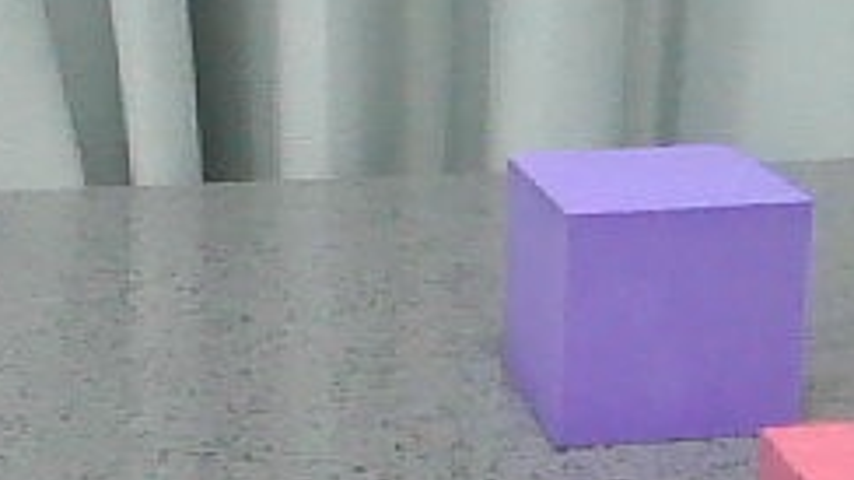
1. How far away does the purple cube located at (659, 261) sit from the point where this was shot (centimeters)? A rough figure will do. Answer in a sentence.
Measured from the camera, the purple cube located at (659, 261) is 40 cm away.
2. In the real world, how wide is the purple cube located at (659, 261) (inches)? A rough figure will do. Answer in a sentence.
Edge to edge, the purple cube located at (659, 261) spans 3 in.
